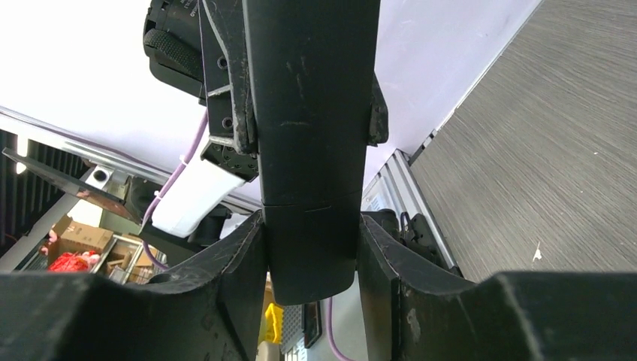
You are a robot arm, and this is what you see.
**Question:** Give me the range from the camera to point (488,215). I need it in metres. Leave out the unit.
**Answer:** 0.45

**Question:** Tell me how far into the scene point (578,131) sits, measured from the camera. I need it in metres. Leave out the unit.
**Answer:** 0.38

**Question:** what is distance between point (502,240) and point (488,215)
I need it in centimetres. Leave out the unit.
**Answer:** 4

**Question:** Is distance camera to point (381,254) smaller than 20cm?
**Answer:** yep

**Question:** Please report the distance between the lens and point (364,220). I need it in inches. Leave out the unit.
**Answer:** 5

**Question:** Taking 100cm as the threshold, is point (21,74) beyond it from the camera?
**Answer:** nope

